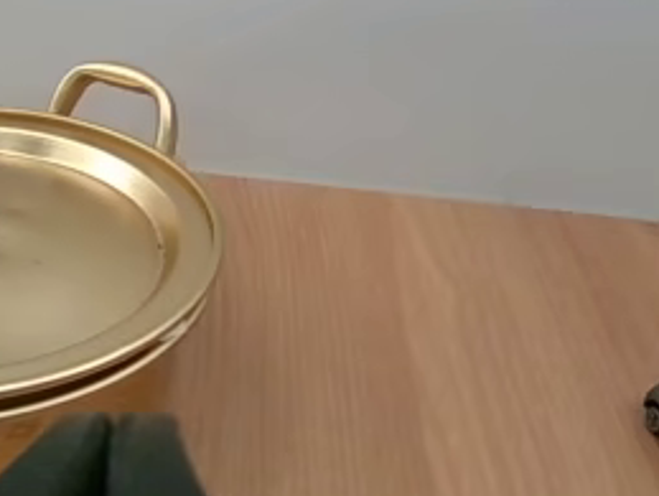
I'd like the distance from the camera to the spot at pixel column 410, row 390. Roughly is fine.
37 cm
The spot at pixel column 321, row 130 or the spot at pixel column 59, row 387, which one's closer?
the spot at pixel column 59, row 387
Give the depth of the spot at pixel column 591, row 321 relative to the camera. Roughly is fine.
43 cm
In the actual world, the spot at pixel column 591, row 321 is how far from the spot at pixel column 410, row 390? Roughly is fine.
10 cm
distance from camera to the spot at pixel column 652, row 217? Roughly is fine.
53 cm
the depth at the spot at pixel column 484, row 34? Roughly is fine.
47 cm
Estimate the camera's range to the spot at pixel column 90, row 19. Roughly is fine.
46 cm
